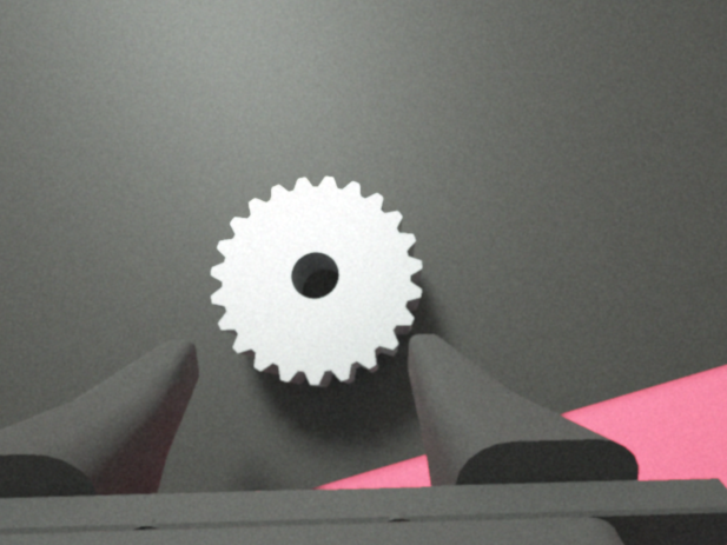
The gear at column 306, row 248 — depth? Measure in centimeters. Answer in JSON.
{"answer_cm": 14.2}
Distance of the surface at column 358, row 50 from the lens? Measure in centimeters. Answer in JSON.
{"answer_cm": 17.9}
What is the distance between the camera and the surface at column 15, row 338? Measure in centimeters. Answer in JSON.
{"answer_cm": 16.1}
Taking 6 cm as the threshold, is the surface at column 370, row 288 beyond it from the camera? Answer in JSON.
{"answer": true}
distance camera the surface at column 395, row 108
Measure in centimeters. Answer in JSON.
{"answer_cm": 17.3}
Need to know if the surface at column 73, row 111 is further from the camera than the surface at column 278, row 359. Answer in JSON.
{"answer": true}
Distance of the surface at column 286, row 257 from the lens? Measure in centimeters. Answer in JSON.
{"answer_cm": 14.1}
What's the distance between the surface at column 15, row 338 and the gear at column 306, row 248? Measure in centimeters. Answer in JSON.
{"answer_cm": 10.0}
